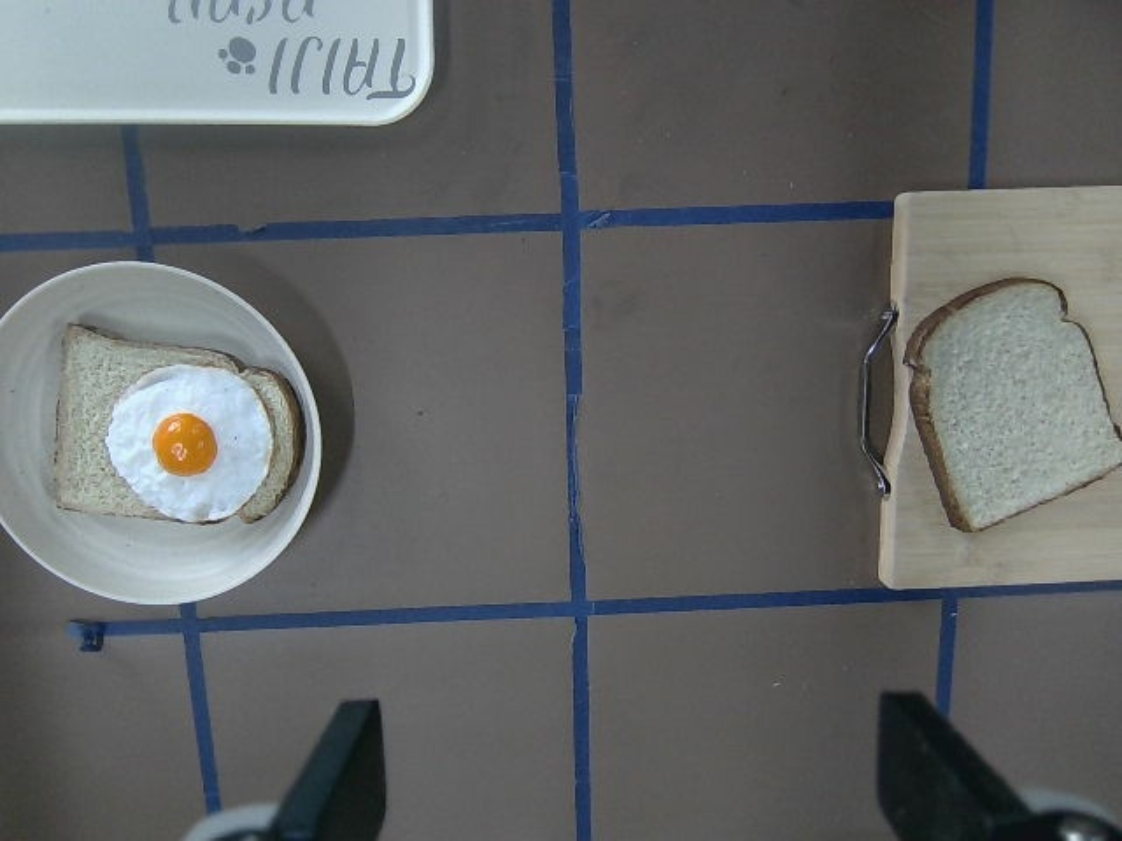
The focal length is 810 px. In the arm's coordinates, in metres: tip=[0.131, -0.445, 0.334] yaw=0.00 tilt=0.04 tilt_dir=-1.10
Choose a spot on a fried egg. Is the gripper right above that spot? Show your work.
Fried egg: pixel (188, 442)
Spot straight below the gripper: (575, 443)
Gap right in the image ~ -0.220 m
Gap up in the image ~ 0.011 m
Image right, in the arm's axes = (cos(yaw), sin(yaw)) = (cos(0.00), sin(0.00)) = (1.000, 0.000)
Image up, in the arm's axes = (-sin(yaw), cos(yaw)) = (0.000, 1.000)
Move = gap right * image right + gap up * image up = -0.220 * (1.000, 0.000) + 0.011 * (0.000, 1.000) = (-0.220, 0.011) m
New position = tip + move = (0.131, -0.445) + (-0.220, 0.011) = (-0.089, -0.434) m
Length of the move = sqrt((-0.220)**2 + 0.011**2) = 0.220 m
Lined up (within 0.02 m)? 0.220 >= 0.02, so no
